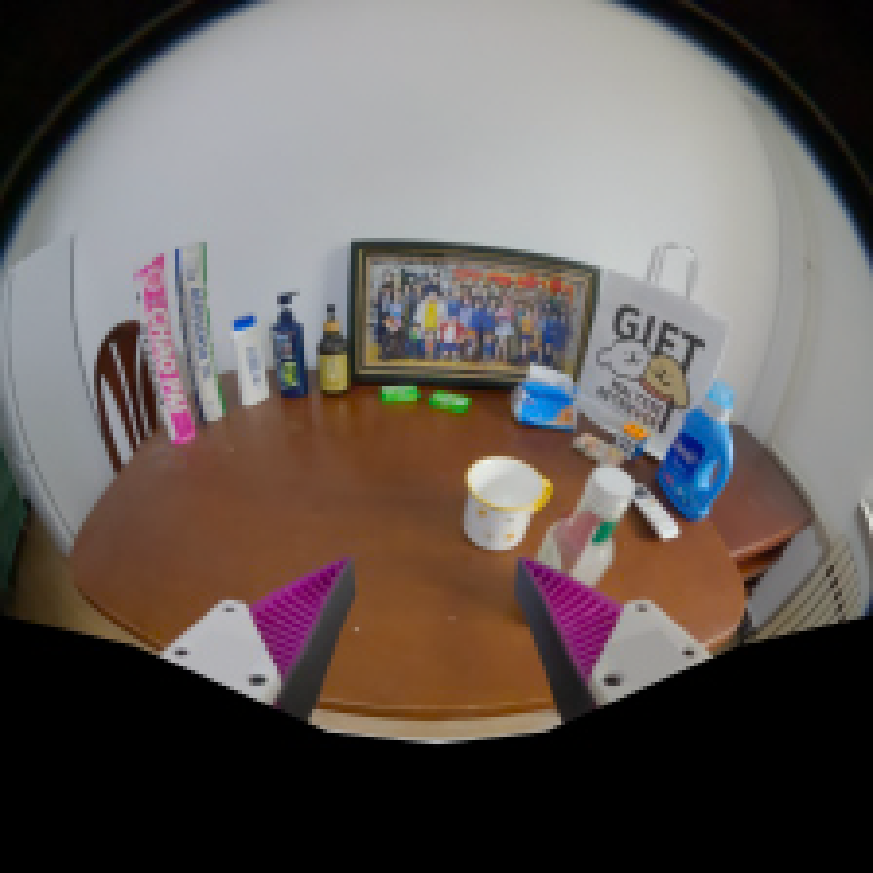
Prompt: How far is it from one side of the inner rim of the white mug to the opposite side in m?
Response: 0.087

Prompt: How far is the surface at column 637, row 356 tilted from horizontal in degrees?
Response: 88

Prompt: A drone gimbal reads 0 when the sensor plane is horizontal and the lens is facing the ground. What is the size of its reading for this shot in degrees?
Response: 56

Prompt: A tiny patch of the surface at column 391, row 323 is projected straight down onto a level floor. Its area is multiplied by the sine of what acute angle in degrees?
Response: 11

